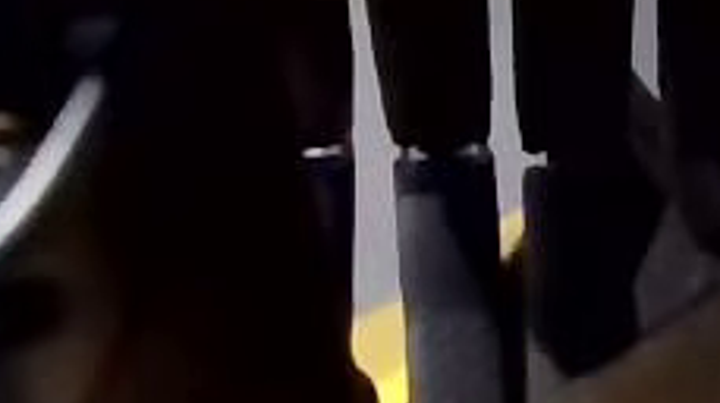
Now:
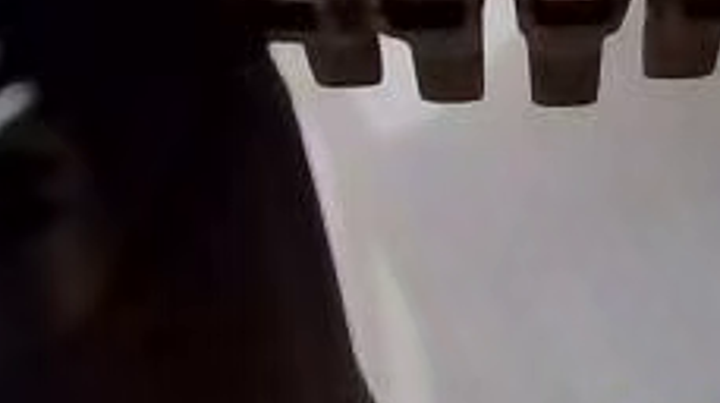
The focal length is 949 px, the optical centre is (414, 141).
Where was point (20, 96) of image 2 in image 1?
moved
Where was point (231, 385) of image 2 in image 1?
on the gripper
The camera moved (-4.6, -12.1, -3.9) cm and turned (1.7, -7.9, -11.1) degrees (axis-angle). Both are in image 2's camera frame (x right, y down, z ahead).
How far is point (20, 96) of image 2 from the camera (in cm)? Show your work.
In image 1: it moved, so can't triangulate
Estimated depth ≈ 5.2 cm
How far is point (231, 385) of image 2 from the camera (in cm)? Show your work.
In image 1: it moves with the camera, so can't triangulate
Estimated depth ≈ 6.5 cm
